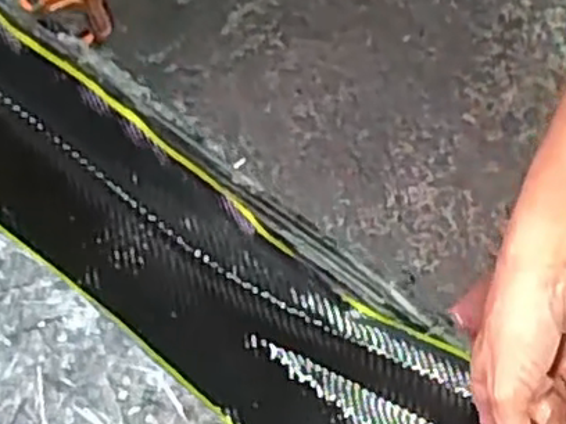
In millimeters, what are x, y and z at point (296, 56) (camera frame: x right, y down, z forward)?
(26, -278, 1530)

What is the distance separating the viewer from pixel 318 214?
144.4 cm

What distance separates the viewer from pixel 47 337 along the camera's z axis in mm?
639

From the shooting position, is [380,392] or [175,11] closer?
[380,392]

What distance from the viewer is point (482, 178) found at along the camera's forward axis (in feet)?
4.751

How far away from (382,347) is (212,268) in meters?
0.134

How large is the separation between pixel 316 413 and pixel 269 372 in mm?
40

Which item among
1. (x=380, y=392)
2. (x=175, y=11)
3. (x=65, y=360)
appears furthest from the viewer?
(x=175, y=11)

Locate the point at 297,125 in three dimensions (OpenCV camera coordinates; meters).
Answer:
(0.027, -0.150, 1.487)

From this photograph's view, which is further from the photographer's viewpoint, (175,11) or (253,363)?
(175,11)

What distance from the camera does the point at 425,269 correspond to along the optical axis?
139.7cm

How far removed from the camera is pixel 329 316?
56.7 centimetres

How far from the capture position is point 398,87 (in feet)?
4.946

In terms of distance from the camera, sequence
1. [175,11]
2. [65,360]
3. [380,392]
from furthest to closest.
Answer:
[175,11] > [65,360] > [380,392]

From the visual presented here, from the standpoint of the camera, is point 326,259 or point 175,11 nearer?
point 326,259

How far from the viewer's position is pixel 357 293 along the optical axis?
0.544 m

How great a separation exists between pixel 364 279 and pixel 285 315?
6.2cm

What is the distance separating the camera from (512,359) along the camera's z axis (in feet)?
1.382

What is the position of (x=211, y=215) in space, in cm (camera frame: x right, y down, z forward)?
(-5.0, 0.3, 60.9)

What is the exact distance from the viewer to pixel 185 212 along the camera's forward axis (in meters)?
0.612

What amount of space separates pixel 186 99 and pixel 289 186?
0.242m

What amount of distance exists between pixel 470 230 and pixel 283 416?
95.3cm

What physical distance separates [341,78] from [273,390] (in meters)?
1.049
